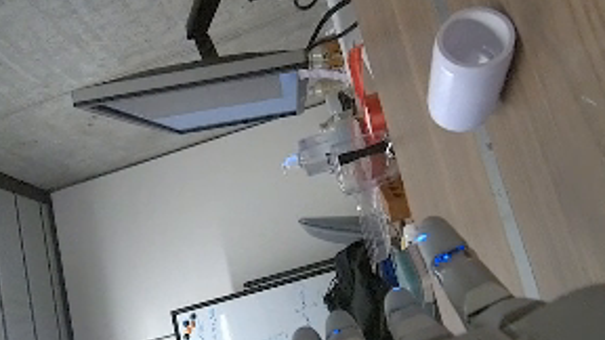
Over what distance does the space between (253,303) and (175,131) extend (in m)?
1.084

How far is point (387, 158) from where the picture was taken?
867 millimetres

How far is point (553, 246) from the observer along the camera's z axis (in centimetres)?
22.2

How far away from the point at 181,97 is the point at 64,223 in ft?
6.626

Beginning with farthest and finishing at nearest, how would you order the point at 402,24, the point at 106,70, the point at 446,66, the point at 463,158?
1. the point at 106,70
2. the point at 402,24
3. the point at 463,158
4. the point at 446,66

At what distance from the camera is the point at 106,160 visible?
7.753 ft

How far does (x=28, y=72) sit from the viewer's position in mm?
1600

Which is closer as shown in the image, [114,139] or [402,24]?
[402,24]

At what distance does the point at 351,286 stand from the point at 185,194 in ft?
3.733

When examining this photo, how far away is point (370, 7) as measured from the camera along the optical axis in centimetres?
50.1

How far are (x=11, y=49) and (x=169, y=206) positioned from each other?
109.4cm

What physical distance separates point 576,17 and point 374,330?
1379mm

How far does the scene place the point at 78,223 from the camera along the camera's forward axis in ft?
7.980

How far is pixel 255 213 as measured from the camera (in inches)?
92.73

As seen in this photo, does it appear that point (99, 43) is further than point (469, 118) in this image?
Yes

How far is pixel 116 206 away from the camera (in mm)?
2437

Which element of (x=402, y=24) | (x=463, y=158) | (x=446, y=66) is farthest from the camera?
(x=402, y=24)

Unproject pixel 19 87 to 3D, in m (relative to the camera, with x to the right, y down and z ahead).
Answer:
(-1.018, -0.268, 1.656)

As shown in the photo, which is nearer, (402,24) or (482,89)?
(482,89)

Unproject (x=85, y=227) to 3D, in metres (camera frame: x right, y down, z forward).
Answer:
(-1.183, 0.291, 2.423)

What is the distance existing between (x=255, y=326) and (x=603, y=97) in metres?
1.905

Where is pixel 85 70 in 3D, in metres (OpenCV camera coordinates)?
(-0.786, -0.321, 1.686)

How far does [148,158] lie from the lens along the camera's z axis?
2.482 meters
